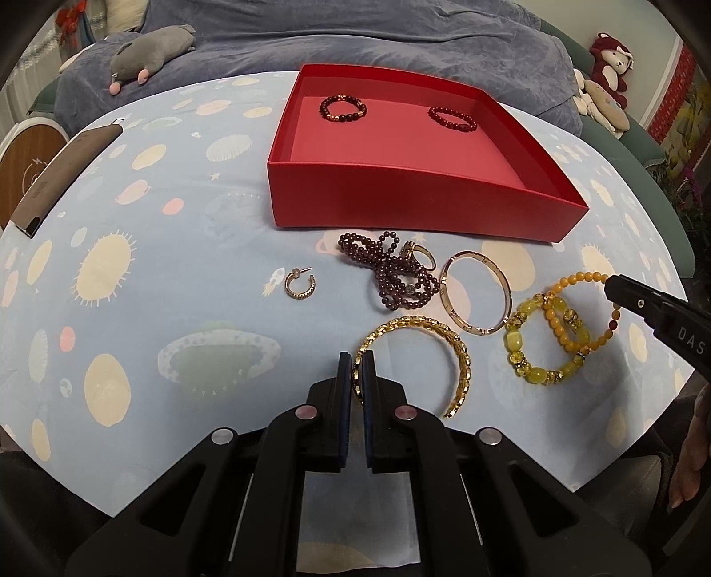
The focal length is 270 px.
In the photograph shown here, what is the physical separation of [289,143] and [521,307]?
0.214 meters

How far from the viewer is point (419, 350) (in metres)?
0.141

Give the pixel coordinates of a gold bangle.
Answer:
(461, 354)

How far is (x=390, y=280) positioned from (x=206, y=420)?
12.8cm

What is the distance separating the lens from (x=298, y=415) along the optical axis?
0.244ft

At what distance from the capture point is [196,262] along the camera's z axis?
0.506 feet

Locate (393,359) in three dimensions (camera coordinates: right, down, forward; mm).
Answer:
(20, 37, 138)

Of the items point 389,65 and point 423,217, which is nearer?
point 423,217

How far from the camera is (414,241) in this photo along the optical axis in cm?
17.7

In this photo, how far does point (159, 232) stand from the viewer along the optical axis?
0.162 metres

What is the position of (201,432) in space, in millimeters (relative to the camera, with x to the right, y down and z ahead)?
(-78, 73, 108)

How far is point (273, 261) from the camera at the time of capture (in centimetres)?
16.0

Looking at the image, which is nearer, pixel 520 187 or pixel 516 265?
pixel 516 265

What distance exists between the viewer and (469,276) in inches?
6.71

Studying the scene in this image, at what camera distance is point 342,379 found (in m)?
0.096

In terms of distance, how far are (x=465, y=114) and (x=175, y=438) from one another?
1.492ft

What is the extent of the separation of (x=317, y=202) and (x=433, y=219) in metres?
0.076

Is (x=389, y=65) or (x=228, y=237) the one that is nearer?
(x=228, y=237)
